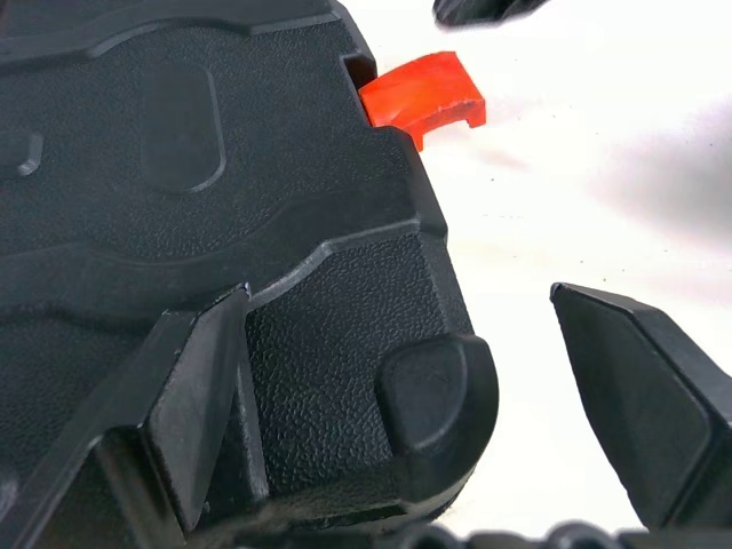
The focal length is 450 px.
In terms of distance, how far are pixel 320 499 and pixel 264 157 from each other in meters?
0.094

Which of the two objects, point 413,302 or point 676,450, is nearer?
point 676,450

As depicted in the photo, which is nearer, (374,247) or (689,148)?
(374,247)

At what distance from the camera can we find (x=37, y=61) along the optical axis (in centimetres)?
15.4

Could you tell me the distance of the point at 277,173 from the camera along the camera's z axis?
0.132 meters

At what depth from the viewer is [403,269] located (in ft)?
0.386

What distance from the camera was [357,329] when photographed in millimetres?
109

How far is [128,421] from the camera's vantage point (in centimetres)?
5.9

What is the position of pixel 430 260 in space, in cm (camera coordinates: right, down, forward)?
(1.7, -0.4, 12.0)

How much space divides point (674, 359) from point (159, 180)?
129mm

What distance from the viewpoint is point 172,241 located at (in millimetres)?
120

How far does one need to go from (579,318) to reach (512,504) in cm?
5.9

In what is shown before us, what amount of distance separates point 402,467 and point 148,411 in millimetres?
56

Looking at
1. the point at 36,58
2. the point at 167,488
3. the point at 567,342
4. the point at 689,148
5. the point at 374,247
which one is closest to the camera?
the point at 167,488

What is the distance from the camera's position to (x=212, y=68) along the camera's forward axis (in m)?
0.155

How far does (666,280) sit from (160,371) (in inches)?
6.87

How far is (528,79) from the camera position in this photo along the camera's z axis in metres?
0.221

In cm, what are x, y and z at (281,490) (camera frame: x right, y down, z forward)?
(-1.7, 4.4, 9.3)

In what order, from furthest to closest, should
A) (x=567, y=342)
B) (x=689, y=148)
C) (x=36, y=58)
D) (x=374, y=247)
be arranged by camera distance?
(x=689, y=148)
(x=36, y=58)
(x=374, y=247)
(x=567, y=342)

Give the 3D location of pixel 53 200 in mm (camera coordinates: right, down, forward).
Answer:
(-87, -21, 125)

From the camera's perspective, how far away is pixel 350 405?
101 mm

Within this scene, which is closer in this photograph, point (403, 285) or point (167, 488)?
point (167, 488)

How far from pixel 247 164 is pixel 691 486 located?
0.408 ft
